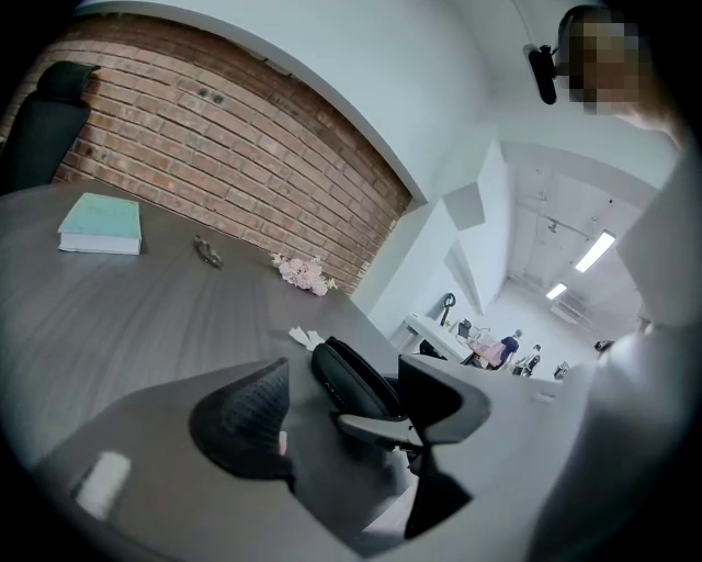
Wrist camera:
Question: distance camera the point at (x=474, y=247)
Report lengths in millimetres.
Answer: Around 1508 millimetres.

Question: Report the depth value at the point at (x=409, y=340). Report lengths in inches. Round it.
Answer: Around 77 inches.

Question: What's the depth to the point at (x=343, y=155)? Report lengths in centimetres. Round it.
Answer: The point at (x=343, y=155) sits about 65 centimetres away.

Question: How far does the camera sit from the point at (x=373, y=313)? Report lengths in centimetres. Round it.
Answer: 97 centimetres, roughly.

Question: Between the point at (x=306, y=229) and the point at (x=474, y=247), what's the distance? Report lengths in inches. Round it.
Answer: Close to 68 inches.

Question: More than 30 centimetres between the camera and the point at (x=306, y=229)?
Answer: Yes.

